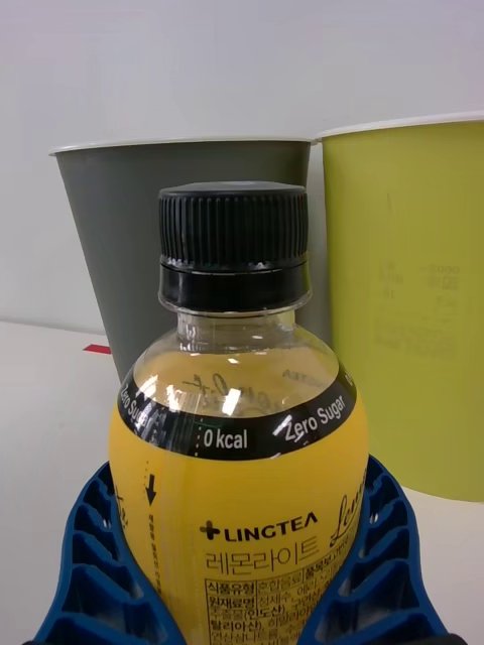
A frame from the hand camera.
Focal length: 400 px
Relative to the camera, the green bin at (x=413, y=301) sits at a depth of 22.1 cm.
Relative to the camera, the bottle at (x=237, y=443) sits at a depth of 7.8 cm.
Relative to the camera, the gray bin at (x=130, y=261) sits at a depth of 27.4 cm.
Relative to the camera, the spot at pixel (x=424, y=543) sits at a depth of 23.2 cm.
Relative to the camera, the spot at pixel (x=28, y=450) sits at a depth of 32.8 cm.
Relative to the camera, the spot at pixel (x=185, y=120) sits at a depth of 41.1 cm.
